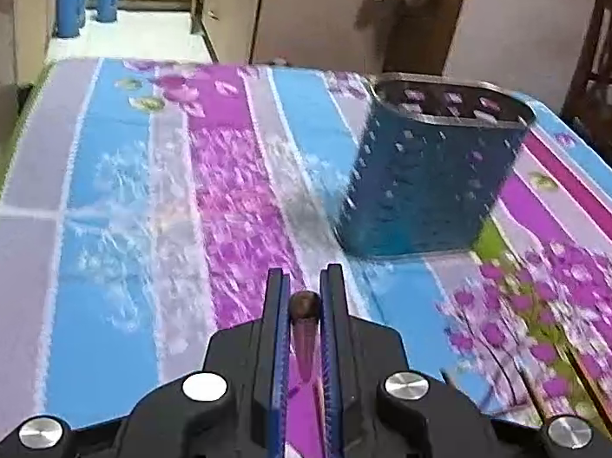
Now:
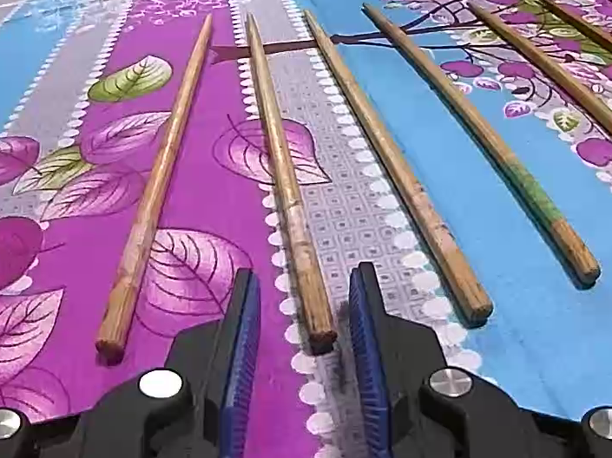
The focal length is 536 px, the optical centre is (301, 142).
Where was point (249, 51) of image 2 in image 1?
hidden
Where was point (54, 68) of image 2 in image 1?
hidden
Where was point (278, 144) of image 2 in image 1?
out of view
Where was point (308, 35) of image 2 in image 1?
hidden
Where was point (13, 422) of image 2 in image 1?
out of view
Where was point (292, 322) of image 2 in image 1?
out of view
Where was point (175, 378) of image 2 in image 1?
out of view
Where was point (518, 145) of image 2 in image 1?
out of view
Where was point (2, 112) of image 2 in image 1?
out of view
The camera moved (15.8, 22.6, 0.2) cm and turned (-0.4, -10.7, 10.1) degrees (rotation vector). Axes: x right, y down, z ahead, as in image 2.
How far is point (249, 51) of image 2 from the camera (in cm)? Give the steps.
Match in image 1: hidden, so can't triangulate
Depth ≈ 28.3 cm
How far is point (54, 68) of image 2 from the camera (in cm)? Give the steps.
Match in image 1: hidden, so can't triangulate
Depth ≈ 29.2 cm
